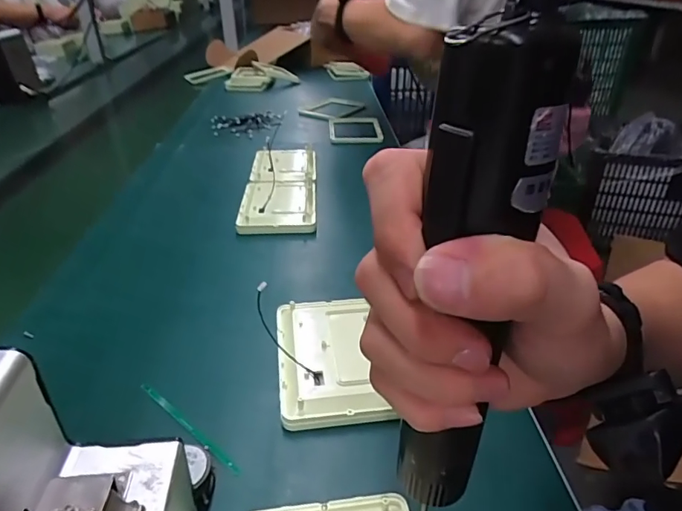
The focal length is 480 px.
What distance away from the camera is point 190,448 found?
304 mm

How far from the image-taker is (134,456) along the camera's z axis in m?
0.24

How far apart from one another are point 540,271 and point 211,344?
35.1 centimetres

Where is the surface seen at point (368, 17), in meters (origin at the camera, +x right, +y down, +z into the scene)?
(0.040, -0.348, 0.696)

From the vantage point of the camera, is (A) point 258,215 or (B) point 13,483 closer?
(B) point 13,483

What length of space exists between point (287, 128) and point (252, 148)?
0.12 meters

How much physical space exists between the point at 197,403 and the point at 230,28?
1.44m

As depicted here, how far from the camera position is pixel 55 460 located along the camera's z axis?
0.768ft

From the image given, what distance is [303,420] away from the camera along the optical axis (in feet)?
1.12

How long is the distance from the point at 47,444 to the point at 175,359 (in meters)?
0.18

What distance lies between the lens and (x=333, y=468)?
0.32 meters

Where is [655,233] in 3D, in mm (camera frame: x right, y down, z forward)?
(1096, -77, 1665)

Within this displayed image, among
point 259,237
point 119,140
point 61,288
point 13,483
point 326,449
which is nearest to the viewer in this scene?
point 13,483

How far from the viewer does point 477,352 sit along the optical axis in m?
0.16

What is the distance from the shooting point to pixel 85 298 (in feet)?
1.57

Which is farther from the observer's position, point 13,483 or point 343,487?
point 343,487

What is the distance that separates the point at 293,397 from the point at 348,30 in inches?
24.47

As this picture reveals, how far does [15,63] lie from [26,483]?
121.1 centimetres

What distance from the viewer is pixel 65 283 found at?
498 millimetres

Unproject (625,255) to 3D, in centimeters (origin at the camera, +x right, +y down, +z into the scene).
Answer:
(74.8, -0.1, 125.4)

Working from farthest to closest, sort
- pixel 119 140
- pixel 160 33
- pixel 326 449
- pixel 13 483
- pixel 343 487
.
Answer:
1. pixel 160 33
2. pixel 119 140
3. pixel 326 449
4. pixel 343 487
5. pixel 13 483

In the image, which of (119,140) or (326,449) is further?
(119,140)

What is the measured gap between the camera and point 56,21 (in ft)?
6.90
